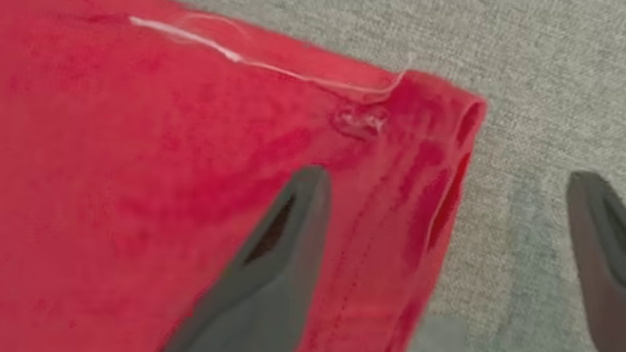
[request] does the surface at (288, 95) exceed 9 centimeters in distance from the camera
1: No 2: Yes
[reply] 2
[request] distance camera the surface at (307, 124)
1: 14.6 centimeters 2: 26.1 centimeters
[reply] 1
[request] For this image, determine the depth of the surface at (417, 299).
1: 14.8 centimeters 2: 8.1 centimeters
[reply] 1
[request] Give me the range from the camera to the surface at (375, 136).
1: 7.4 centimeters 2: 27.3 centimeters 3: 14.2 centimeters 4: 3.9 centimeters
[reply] 3
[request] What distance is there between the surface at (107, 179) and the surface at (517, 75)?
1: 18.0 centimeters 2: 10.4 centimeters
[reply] 2
